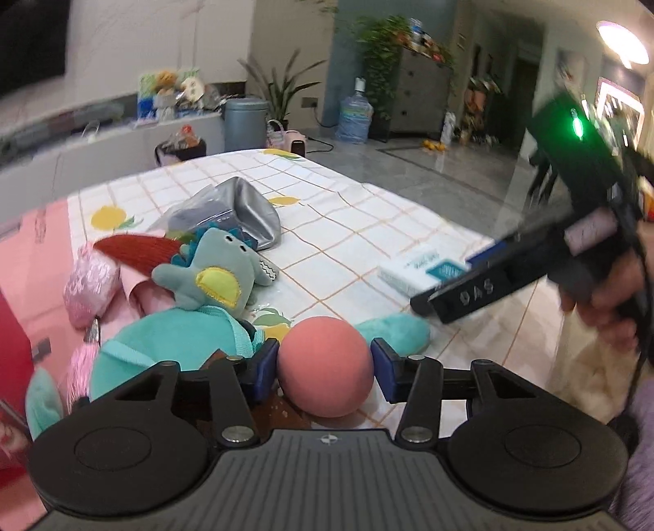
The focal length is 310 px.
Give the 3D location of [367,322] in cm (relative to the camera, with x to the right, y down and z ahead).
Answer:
(2.6, 3.2, 20.0)

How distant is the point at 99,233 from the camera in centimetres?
26.4

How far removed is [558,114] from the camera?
9.7 centimetres

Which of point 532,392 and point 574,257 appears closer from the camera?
point 532,392

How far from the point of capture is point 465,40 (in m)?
3.11

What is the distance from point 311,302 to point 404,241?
0.14 metres

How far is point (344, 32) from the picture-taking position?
1903mm

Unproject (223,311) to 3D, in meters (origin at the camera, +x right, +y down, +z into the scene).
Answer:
(-0.061, 0.023, 0.173)

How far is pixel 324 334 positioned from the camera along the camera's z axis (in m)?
0.13

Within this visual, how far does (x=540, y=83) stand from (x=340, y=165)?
356.9 cm

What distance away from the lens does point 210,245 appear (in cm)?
20.1

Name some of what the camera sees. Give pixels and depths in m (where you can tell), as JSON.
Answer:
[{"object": "pink ball", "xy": [325, 367], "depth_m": 0.119}, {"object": "red box", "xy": [12, 346]}, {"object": "shiny pink pompom", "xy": [89, 282], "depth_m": 0.165}, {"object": "teal plush", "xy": [163, 339], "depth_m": 0.143}]

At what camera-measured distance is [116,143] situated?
111.5 cm

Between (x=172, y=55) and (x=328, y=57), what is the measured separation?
126.3 centimetres

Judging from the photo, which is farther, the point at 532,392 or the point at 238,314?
the point at 238,314

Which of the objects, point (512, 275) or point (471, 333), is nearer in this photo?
point (512, 275)

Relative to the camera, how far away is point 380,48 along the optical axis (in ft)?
6.69

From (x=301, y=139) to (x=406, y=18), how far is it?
6.928 ft
